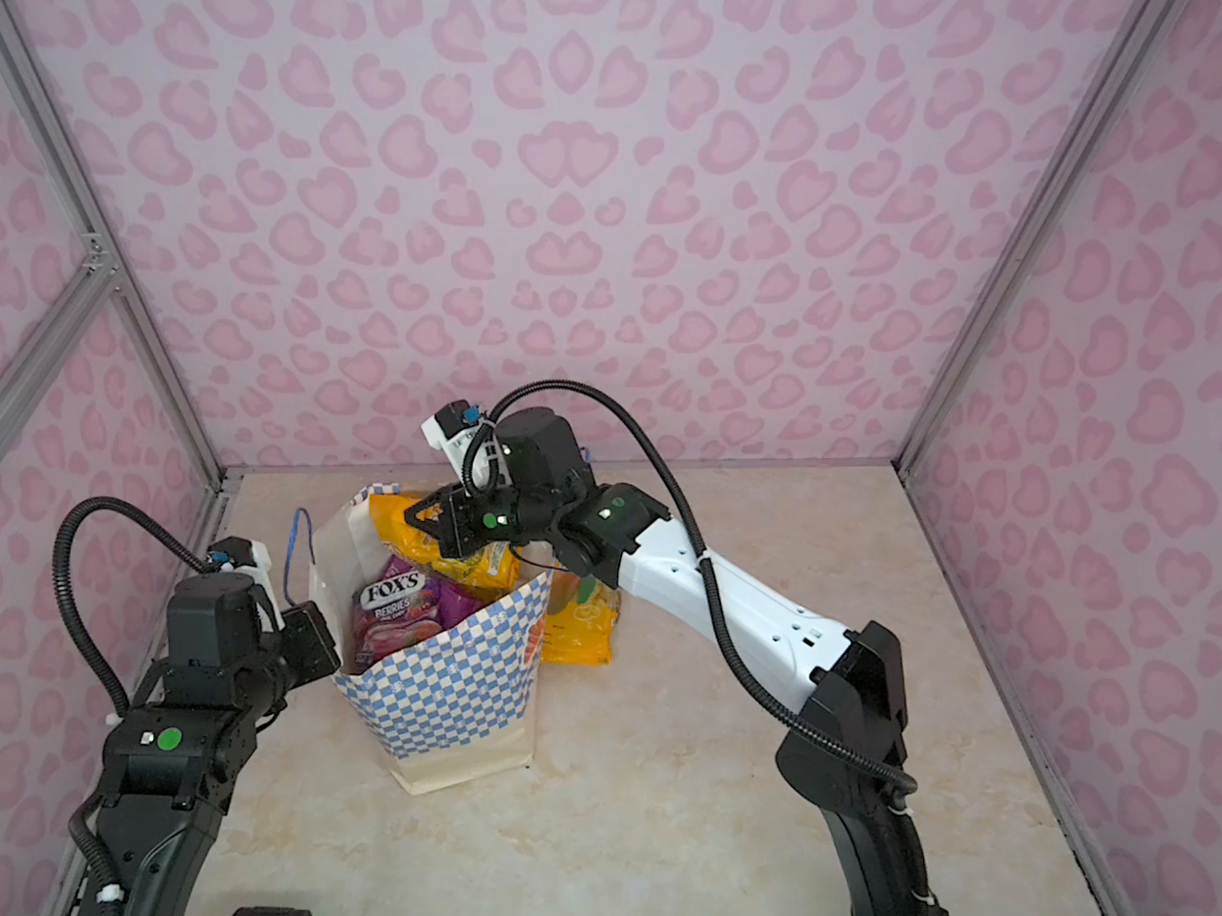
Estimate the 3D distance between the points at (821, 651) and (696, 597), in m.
0.10
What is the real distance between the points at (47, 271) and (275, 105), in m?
0.33
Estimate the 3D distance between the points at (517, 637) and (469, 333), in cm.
51.2
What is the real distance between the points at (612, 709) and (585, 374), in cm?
49.8
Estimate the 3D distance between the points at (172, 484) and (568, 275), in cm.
69.4
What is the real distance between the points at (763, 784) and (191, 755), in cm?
68.7
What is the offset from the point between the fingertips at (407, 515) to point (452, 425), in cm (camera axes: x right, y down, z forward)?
5.7, -8.6, -7.8
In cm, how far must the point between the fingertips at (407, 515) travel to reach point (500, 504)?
13.7
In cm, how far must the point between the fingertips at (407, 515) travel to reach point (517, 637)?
17.7
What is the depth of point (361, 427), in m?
1.20
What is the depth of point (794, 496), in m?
1.21
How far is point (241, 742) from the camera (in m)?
0.51
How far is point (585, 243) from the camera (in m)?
0.97
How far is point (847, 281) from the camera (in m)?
1.01
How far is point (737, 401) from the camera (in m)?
1.18
